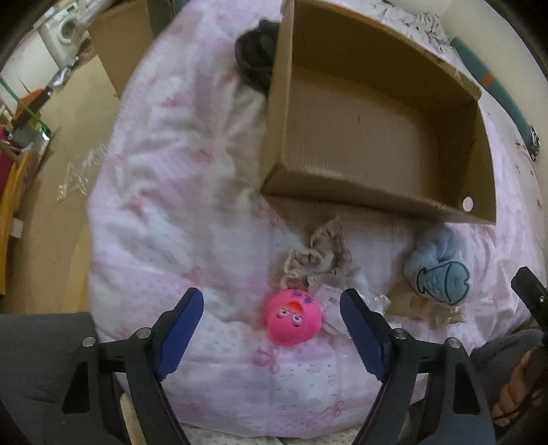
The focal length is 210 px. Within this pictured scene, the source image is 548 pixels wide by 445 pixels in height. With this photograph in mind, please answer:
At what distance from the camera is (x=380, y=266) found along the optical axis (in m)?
0.194

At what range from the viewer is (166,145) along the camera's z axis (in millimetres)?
187

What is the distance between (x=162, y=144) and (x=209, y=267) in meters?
0.137

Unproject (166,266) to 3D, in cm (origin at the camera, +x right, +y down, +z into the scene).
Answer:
(-9.1, 2.9, 16.5)

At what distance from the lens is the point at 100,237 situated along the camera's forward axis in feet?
0.532

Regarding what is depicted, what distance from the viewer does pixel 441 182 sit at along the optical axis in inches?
9.48

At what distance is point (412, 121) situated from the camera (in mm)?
232

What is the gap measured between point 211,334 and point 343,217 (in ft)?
0.527

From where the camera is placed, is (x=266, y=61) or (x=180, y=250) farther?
(x=266, y=61)

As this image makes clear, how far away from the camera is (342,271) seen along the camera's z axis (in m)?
0.177

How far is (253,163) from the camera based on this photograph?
7.92 inches

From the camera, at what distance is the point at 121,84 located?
555 millimetres

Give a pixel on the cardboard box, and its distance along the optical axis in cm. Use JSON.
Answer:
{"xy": [377, 136], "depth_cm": 22.1}

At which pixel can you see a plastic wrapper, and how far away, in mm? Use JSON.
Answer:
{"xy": [373, 301], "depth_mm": 160}

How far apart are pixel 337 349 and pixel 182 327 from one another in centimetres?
14.6

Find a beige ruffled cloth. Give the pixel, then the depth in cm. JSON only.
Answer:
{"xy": [317, 258], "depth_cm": 17.2}

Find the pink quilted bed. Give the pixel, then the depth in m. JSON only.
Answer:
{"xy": [164, 212], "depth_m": 0.172}

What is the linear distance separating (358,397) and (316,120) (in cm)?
29.5

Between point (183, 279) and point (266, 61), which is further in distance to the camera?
point (266, 61)

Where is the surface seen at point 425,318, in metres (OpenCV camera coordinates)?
(0.185, 0.103, 0.188)
